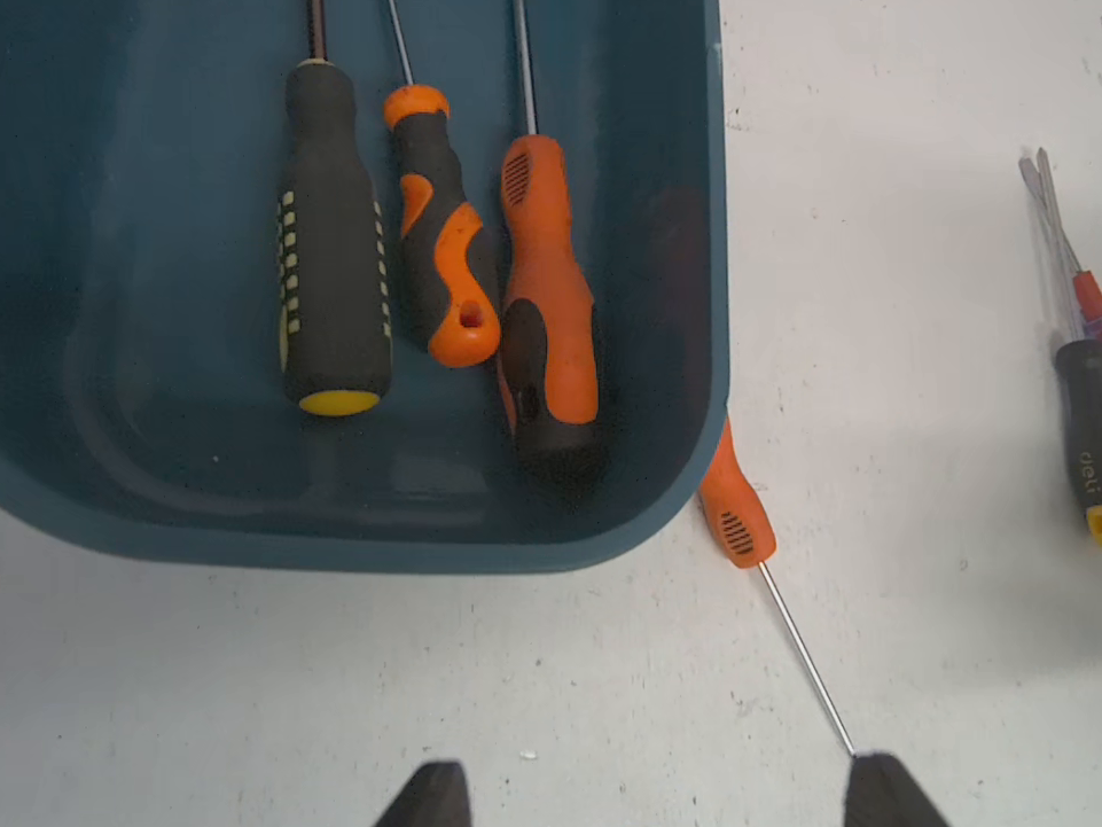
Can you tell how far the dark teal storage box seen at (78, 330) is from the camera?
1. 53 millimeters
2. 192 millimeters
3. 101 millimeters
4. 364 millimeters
2
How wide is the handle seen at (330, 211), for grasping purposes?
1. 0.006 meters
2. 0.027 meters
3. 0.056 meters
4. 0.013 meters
2
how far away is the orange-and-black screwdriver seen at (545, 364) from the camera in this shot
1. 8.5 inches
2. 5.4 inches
1
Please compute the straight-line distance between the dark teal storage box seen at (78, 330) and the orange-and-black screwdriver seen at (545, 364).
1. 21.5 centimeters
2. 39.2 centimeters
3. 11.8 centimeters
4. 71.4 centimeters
3
